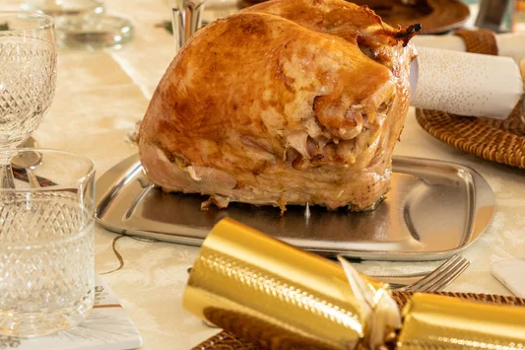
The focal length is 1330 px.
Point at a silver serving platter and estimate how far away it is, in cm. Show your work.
Position in the image: (379, 234)
Endpoints: (96, 210), (492, 216)
Span in pixels = √((492 − 96)² + (216 − 210)²) = 396 px
Actual span ≈ 33.2 cm
Depth = focal length × actual span ÷ span in pixels = 1330 × 33.2 ÷ 396 = 111.5 cm
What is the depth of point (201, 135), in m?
1.10
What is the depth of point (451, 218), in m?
1.13
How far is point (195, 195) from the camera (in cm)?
114.0
